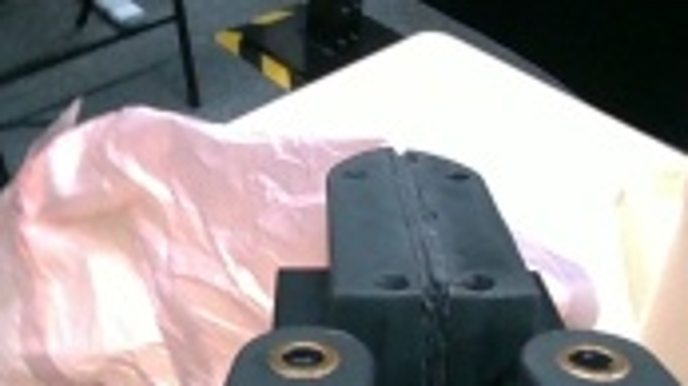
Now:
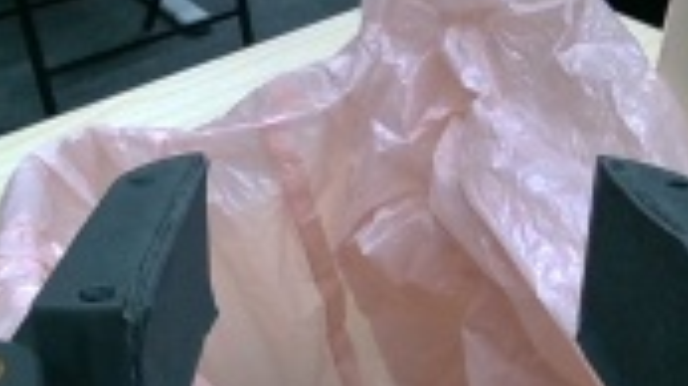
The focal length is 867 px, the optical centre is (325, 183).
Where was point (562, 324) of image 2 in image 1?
out of view
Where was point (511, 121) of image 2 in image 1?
out of view
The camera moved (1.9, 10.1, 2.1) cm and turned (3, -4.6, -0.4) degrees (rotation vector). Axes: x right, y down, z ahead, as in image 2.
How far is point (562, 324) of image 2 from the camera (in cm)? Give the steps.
Same point in image 1: out of view, so can't triangulate
Depth: about 16.1 cm
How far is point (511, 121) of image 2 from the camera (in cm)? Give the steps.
Same point in image 1: out of view, so can't triangulate
Depth: about 20.3 cm
